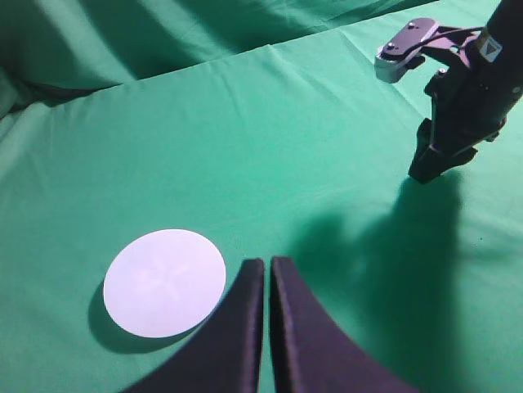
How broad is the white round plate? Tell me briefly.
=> The true width of the white round plate is 0.119 metres.
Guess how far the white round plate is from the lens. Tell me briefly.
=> The distance between the lens and the white round plate is 0.398 metres.
